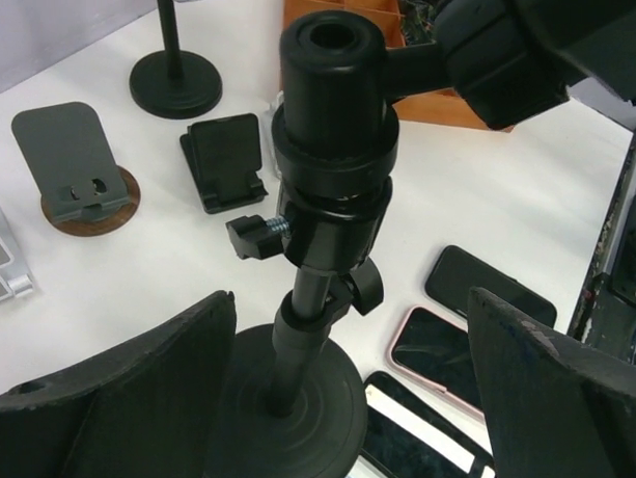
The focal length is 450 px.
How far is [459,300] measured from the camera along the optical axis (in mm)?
490

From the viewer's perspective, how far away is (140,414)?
85 millimetres

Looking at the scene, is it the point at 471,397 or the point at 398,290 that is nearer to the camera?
the point at 471,397

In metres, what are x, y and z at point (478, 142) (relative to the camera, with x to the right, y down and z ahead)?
(0.232, -0.138, 0.629)

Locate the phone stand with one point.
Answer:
(328,157)

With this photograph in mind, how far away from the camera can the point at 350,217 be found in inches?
4.54

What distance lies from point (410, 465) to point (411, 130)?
42.2 centimetres

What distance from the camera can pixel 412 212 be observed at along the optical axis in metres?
0.55

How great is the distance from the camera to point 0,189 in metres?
0.49

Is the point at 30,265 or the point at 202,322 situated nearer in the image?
the point at 202,322

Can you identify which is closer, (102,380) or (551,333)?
(102,380)

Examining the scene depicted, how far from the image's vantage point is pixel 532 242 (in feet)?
1.82

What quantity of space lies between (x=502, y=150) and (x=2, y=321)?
0.62 m

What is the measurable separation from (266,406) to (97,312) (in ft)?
0.80

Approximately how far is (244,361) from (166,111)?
1.259 ft

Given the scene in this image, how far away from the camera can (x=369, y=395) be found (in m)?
0.42

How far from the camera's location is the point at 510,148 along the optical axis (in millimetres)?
635

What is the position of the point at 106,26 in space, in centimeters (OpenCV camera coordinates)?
(-28.4, -28.7, 62.8)
